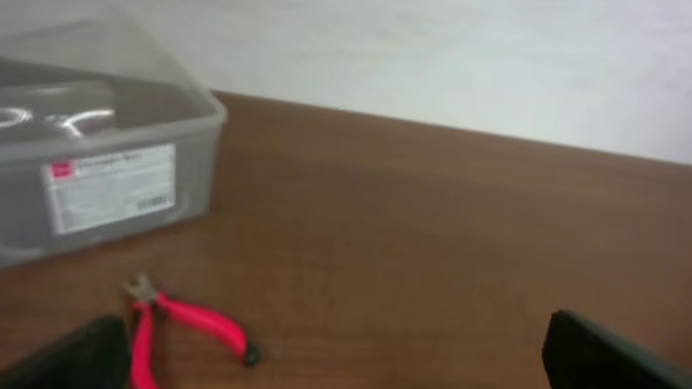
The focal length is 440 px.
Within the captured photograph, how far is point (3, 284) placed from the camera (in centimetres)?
28.6

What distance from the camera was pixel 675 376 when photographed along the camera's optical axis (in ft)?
0.22

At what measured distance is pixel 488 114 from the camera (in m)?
0.64

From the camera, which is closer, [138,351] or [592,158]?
[138,351]

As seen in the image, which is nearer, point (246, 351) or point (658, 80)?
point (246, 351)

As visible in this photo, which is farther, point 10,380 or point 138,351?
point 138,351

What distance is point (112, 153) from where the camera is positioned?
0.922 ft

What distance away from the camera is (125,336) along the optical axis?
9.3 centimetres

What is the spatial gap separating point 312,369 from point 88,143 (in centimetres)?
19.9

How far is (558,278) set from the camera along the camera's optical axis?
0.40 meters

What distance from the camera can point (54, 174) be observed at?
268 millimetres

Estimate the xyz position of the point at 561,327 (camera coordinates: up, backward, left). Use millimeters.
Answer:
(-27, -91, -44)

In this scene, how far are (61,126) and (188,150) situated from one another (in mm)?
232

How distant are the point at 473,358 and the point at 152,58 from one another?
52.4cm

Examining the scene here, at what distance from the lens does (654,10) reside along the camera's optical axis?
0.57 m

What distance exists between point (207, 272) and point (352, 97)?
36.6cm

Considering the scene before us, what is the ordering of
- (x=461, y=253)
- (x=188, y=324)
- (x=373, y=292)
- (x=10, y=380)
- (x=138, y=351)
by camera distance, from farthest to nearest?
(x=461, y=253)
(x=373, y=292)
(x=188, y=324)
(x=138, y=351)
(x=10, y=380)

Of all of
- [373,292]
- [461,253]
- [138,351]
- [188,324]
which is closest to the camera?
[138,351]

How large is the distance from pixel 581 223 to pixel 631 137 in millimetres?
294

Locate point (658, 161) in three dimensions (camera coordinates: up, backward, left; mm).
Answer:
(52, -688, -492)

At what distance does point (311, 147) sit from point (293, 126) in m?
0.06

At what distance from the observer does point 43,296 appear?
286 millimetres

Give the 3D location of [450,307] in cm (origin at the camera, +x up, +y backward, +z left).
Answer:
(-8.8, -34.8, -8.2)
